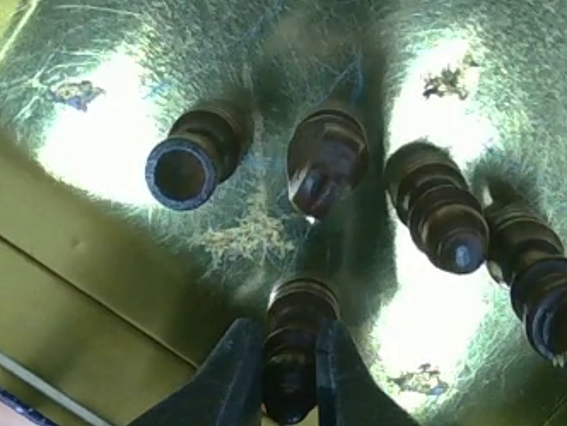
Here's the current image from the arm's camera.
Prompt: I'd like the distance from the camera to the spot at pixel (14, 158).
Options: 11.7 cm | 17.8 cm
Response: 17.8 cm

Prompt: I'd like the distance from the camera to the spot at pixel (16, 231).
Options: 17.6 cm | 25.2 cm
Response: 17.6 cm

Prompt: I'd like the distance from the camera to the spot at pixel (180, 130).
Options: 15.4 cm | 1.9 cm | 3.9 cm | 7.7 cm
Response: 15.4 cm

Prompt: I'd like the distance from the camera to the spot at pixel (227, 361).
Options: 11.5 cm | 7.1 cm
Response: 11.5 cm

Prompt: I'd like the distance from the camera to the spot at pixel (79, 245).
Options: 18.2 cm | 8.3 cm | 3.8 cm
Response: 18.2 cm

